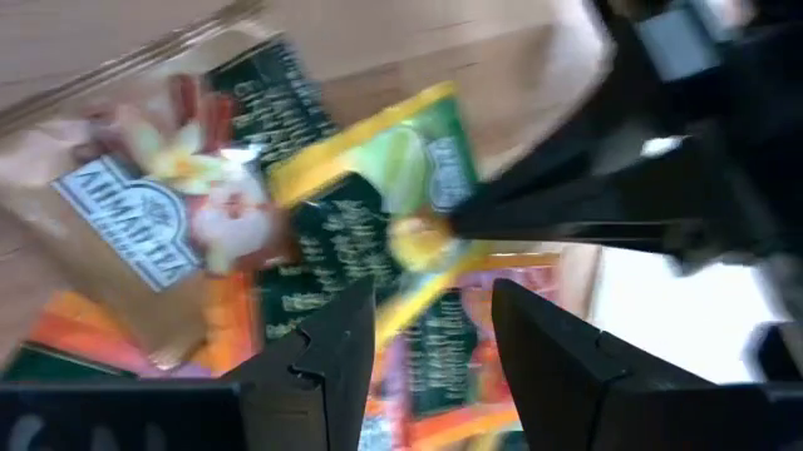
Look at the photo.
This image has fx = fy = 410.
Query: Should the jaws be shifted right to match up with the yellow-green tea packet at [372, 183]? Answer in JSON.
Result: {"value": false}
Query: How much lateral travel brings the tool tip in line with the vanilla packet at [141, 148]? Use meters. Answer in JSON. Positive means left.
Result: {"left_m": 0.074}
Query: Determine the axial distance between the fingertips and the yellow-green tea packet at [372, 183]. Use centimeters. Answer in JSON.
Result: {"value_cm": 2.9}
